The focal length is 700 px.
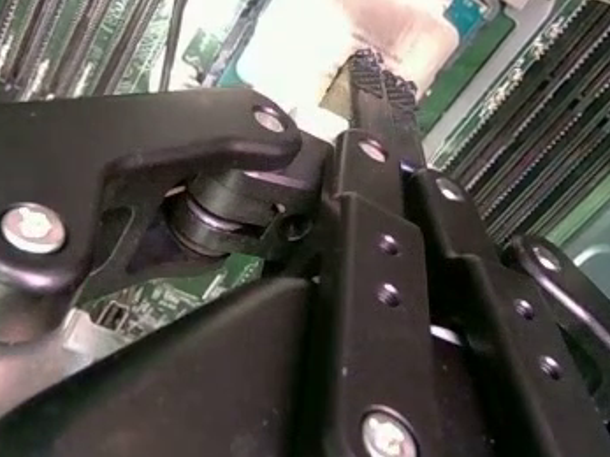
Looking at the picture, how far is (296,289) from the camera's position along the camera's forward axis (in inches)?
3.45

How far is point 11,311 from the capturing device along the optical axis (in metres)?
0.068

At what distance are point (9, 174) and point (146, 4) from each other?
0.327ft

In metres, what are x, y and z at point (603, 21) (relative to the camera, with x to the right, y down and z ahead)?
(0.071, -0.049, 0.161)

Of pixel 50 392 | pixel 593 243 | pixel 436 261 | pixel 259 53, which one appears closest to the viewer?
pixel 50 392

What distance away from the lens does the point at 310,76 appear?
167mm

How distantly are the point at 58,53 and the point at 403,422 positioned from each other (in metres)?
0.139

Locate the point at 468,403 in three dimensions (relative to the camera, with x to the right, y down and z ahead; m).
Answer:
(0.019, 0.020, 0.084)

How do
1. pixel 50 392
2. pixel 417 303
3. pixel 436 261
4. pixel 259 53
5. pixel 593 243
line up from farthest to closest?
pixel 593 243
pixel 259 53
pixel 436 261
pixel 417 303
pixel 50 392

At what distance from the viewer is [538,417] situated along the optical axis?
0.077m

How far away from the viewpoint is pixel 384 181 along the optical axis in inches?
4.42

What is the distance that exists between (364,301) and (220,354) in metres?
0.017

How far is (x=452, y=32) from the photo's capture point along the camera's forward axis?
159 mm

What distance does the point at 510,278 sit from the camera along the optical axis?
10.2 cm

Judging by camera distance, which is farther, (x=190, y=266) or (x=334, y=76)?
(x=334, y=76)

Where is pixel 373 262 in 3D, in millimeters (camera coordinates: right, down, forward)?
(9, 4, 88)

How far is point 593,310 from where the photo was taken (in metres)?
0.111

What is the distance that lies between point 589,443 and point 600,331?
3.5cm

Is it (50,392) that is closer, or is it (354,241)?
(50,392)

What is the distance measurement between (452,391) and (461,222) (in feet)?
0.131

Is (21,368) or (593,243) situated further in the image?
(593,243)

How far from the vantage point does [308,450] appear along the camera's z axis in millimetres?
64
